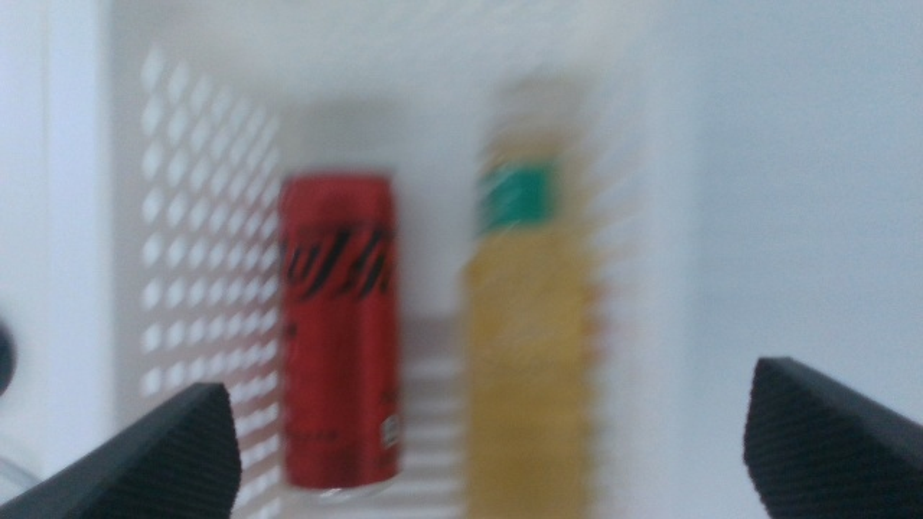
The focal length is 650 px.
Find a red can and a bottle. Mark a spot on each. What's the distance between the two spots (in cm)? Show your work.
Red can: pixel (338, 202), depth ≈ 27.8 cm
Bottle: pixel (527, 273), depth ≈ 27.8 cm
Offset in the image plane ≈ 8.6 cm
Depth offset = 27.8 − 27.8 = 0.0 cm
Distance = √(offset in the image plane² + depth offset²) = √(8.6² + 0.0²) = 8.6 cm
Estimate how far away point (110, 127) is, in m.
0.209
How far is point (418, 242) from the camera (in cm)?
32.6
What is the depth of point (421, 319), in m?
0.327
